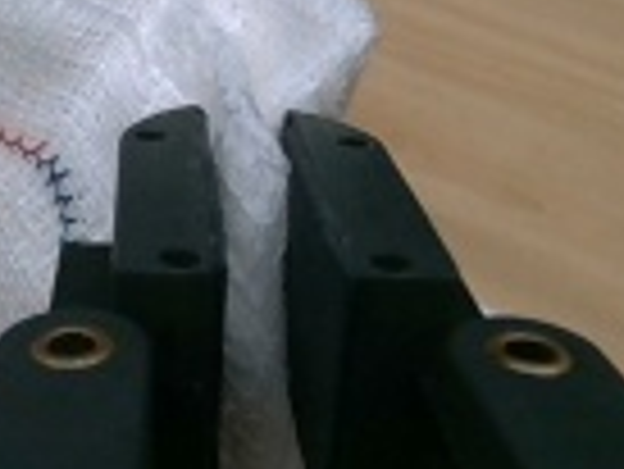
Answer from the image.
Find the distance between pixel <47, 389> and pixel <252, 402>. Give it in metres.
approx. 0.04 m
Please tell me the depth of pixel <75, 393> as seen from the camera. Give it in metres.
approx. 0.06 m
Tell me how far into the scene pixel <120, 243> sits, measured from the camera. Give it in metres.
approx. 0.08 m
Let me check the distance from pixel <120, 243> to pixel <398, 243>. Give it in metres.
approx. 0.02 m
